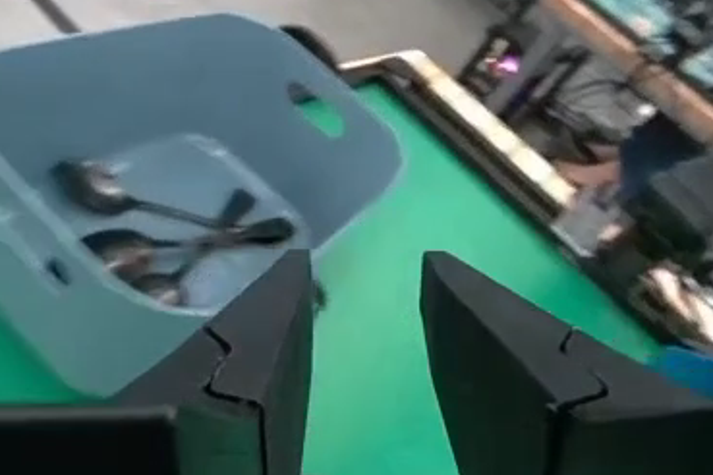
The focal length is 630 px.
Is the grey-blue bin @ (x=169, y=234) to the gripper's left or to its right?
Left.
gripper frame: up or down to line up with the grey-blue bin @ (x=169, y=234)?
Down.
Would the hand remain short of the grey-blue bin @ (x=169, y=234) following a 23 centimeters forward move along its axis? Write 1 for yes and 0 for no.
1
